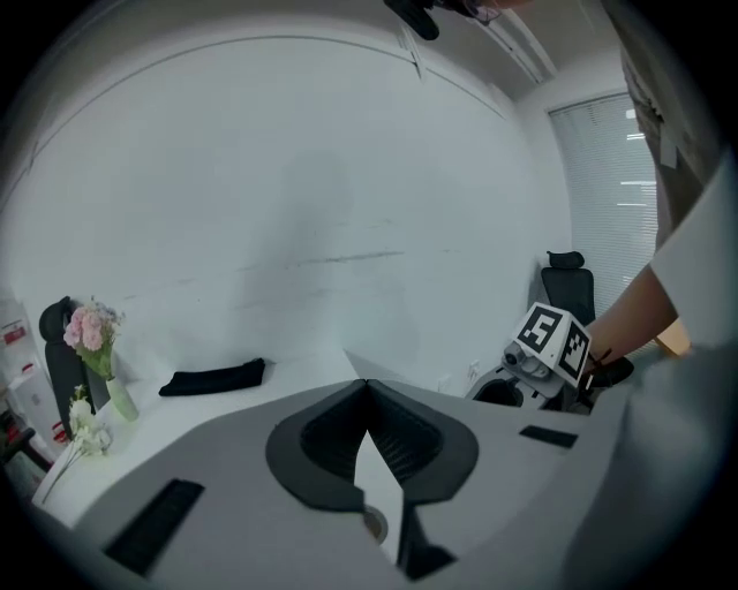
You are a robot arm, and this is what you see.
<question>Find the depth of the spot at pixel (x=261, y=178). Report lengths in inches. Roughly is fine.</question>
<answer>16 in</answer>
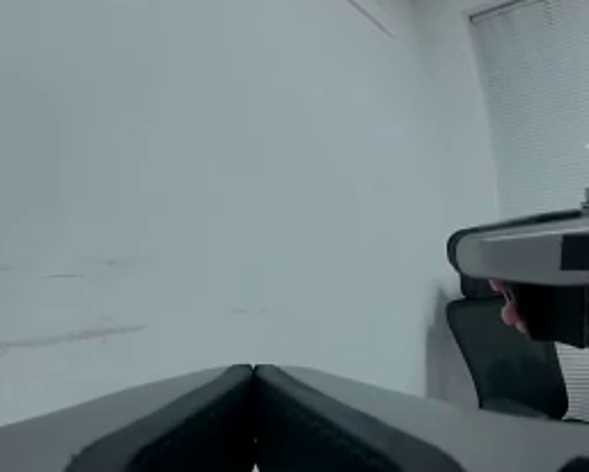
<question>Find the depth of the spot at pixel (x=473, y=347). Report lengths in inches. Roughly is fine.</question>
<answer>52 in</answer>
